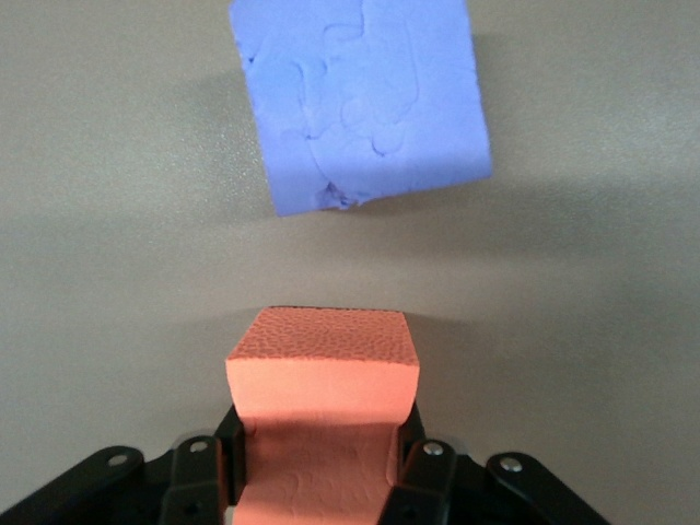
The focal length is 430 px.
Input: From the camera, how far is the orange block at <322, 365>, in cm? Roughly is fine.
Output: 13
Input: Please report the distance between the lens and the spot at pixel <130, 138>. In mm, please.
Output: 175
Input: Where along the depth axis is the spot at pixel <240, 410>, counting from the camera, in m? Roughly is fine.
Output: 0.13
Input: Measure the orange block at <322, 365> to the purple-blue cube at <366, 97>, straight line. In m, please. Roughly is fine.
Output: 0.08
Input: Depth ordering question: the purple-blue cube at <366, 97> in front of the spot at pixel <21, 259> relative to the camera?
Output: yes
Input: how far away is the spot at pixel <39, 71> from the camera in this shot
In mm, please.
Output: 173
